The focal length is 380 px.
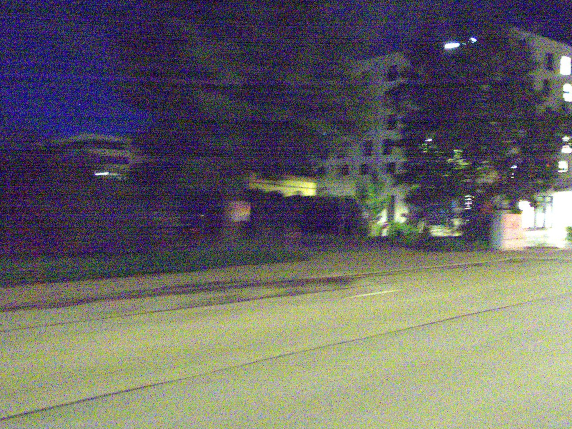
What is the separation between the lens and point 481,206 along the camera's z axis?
15.6 metres

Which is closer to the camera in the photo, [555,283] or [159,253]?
[555,283]

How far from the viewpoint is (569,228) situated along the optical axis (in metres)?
30.0

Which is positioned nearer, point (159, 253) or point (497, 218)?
point (159, 253)

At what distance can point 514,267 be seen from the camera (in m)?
10.1

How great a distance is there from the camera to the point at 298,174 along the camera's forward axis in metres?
30.1

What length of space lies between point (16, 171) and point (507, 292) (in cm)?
1579

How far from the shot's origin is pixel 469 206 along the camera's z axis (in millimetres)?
16121

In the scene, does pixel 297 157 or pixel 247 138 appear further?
pixel 297 157

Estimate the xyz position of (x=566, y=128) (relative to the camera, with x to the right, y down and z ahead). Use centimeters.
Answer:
(1196, -355, 1519)

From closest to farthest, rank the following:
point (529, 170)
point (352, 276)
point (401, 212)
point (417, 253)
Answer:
point (352, 276) → point (417, 253) → point (529, 170) → point (401, 212)

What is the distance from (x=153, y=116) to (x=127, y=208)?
2918mm

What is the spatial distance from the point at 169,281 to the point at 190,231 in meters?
11.9

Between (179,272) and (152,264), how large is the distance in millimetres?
701

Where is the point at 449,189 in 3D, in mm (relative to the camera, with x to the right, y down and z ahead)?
(7970, -1191, 17822)

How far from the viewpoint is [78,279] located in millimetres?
7991

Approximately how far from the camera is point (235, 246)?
34.5 ft

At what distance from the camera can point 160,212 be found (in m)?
9.56

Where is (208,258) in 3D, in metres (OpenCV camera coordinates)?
(-1.89, 1.06, 9.61)

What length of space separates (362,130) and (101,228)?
720cm

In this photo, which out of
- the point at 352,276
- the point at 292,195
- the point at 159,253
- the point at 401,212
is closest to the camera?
the point at 352,276

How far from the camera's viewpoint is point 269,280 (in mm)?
8221

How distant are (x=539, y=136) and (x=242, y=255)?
13.4 meters
